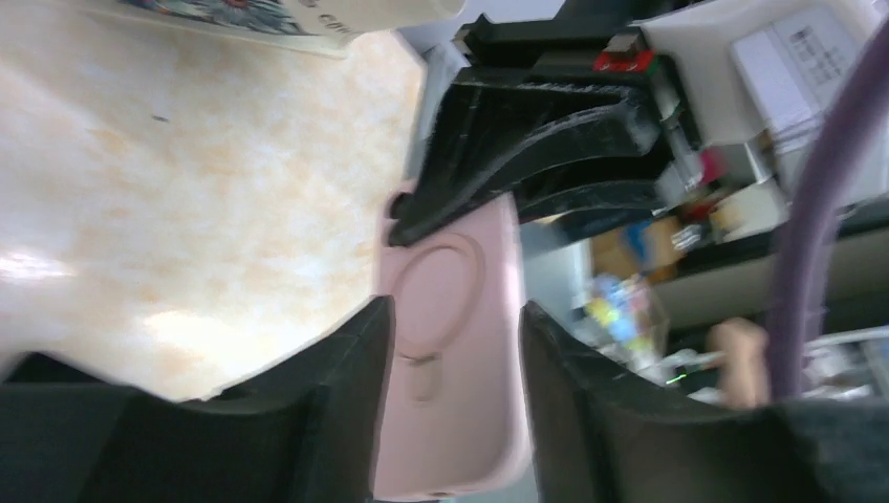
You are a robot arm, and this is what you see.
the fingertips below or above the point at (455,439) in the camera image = above
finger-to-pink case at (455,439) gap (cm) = 4.4
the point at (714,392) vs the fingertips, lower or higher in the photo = lower
